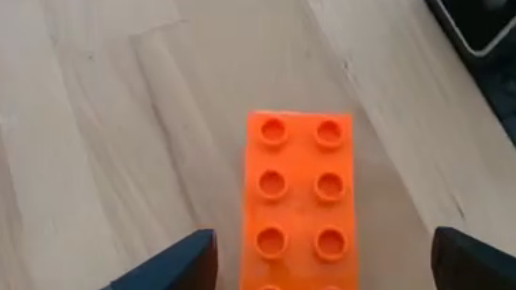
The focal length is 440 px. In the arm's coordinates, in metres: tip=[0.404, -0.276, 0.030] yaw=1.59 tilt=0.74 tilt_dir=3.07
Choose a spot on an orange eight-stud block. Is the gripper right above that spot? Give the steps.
Orange eight-stud block: pixel (301, 223)
Where the gripper would land: (319, 262)
Error right in the picture ≈ -0.005 m
Error up in the picture ≈ 0.011 m
Picture right, in the arm's axes = (cos(yaw), sin(yaw)) = (cos(1.59), sin(1.59)) = (-0.019, 1.000)
Picture up, in the arm's axes = (-sin(yaw), cos(yaw)) = (-1.000, -0.019)
Move = error right * picture right + error up * picture up = -0.005 * (-0.019, 1.000) + 0.011 * (-1.000, -0.019) = (-0.011, -0.005) m
Goal = tip + move = (0.404, -0.276) + (-0.011, -0.005) = (0.393, -0.281) m
Distance to move = sqrt((-0.011)^2 + (-0.005)^2) = 0.012 m
Lined up (within 0.02 m)? 0.012 < 0.02, so yes
